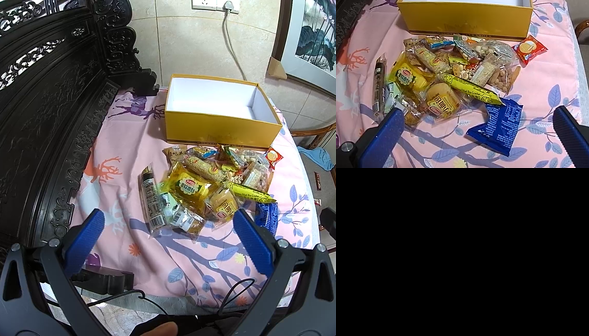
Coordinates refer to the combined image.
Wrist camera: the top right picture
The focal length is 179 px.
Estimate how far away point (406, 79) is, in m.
0.35
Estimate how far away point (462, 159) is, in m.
0.31
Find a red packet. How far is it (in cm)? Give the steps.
Pixel: (529, 49)
Endpoints: (524, 39), (535, 57)
Size in the image = sqrt((535 - 524)**2 + (57 - 39)**2) = 21 px
Physical size ~ 5.1 cm
Distance from the camera = focal length * physical size / size in the image = 179 * 5.1 / 21 = 43.5 cm
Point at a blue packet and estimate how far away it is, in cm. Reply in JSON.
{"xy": [499, 126], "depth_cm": 31.3}
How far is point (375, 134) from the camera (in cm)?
7.7
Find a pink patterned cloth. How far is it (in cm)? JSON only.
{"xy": [551, 77], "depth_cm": 40.1}
